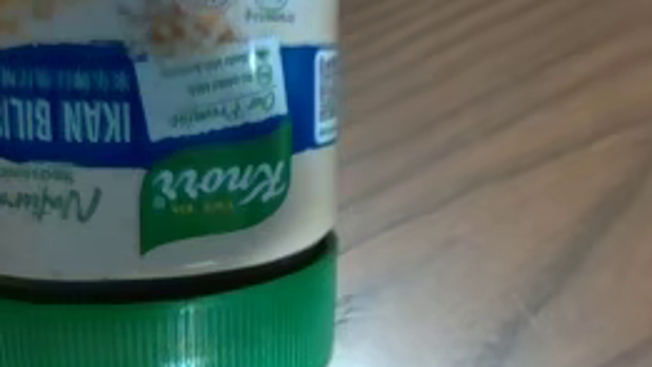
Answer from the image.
point (88, 348) camera depth (cm) = 11.9
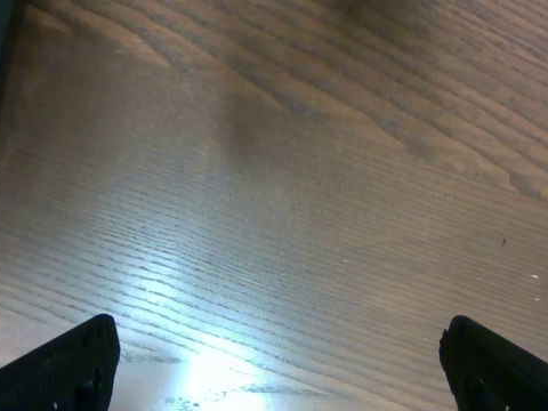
point (307, 210) camera depth (cm) = 24.8
